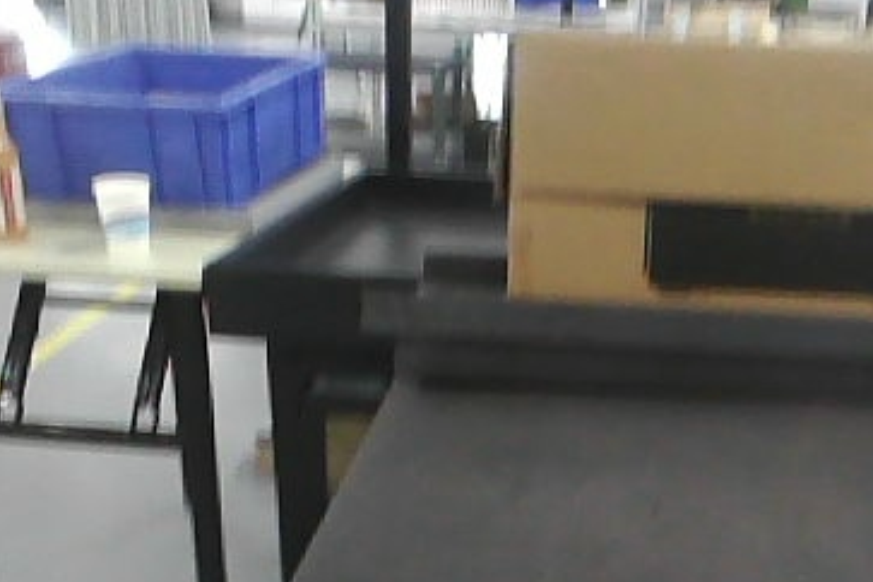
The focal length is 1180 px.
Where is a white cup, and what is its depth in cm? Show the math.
Pixel: (121, 196)
Opposite edges: (121, 174), (121, 251)
Size in pixels = 251 - 174 = 77 px
True size: about 9.3 cm
Distance = focal length * true size / size in pixels = 1180 * 9.3 / 77 = 142.5 cm
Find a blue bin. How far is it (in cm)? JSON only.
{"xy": [217, 123], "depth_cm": 149.4}
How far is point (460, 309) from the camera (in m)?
0.95
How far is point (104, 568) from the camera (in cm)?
206.2
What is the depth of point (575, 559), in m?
0.73
